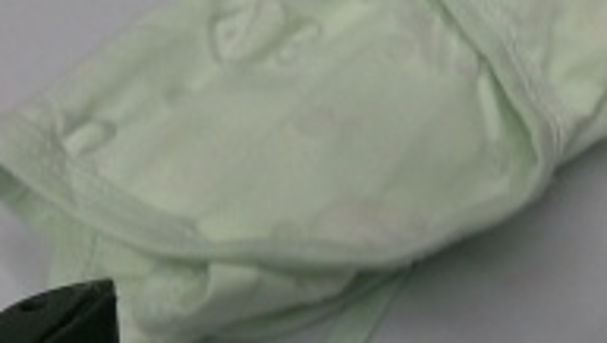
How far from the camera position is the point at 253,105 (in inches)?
6.04

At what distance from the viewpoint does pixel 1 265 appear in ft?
0.544

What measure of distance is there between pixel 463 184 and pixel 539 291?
28 millimetres

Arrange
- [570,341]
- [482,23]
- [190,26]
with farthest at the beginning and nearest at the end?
1. [190,26]
2. [482,23]
3. [570,341]

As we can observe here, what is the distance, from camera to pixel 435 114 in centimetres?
14.5

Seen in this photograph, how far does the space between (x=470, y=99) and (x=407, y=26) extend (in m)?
0.024

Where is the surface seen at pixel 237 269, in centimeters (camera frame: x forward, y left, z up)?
(13.0, 1.2, -1.9)

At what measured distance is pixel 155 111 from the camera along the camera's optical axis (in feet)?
0.516

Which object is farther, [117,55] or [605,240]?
[117,55]

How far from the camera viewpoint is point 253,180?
141mm

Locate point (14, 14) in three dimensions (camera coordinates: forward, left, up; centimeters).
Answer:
(22.0, 8.5, 4.6)

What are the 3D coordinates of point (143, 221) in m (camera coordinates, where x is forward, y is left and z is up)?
(0.137, 0.031, -0.010)

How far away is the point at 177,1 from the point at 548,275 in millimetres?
109

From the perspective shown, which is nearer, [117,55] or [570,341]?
[570,341]

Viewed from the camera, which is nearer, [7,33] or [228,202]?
[228,202]

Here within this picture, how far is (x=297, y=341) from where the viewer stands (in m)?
0.140

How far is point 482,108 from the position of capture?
14.5 centimetres

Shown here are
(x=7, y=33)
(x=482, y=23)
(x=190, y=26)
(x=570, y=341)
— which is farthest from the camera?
(x=7, y=33)

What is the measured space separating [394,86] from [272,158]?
0.031 m

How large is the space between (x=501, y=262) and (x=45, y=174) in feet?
0.315

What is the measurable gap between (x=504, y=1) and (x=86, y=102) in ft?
0.309

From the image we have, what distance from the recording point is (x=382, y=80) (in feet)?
0.494

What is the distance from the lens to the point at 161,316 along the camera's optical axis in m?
0.132
